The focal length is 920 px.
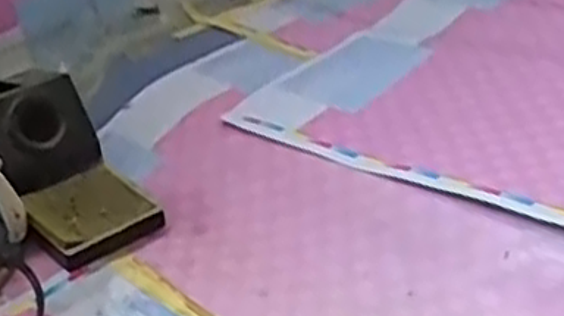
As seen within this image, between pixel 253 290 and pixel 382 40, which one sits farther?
pixel 382 40

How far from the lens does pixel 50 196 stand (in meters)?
0.58

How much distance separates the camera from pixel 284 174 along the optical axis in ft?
1.90

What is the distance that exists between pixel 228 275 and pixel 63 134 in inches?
5.69

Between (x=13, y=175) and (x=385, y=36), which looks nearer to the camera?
(x=13, y=175)

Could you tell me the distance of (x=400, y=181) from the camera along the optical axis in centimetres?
54.6

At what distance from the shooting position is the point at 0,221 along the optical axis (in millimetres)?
546

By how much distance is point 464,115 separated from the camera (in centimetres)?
60.0

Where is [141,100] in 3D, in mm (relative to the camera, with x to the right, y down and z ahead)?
(-104, -43, 687)

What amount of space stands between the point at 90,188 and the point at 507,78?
294 millimetres

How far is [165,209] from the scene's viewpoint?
0.59 m

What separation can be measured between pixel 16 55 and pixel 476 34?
0.35 metres

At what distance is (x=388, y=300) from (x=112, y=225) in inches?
6.91

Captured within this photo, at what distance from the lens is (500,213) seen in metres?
0.51

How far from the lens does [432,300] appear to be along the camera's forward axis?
48.8 centimetres

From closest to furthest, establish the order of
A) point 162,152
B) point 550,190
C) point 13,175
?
point 550,190
point 13,175
point 162,152

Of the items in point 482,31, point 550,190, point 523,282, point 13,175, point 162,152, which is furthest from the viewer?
point 482,31

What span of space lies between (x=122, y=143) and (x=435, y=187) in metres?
0.24

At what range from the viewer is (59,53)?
0.74m

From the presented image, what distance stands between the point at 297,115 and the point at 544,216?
0.19m

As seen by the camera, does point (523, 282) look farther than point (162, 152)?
No

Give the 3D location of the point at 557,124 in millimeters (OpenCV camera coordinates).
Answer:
(174, -21, 584)

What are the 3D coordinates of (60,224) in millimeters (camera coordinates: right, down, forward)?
(-133, 40, 554)
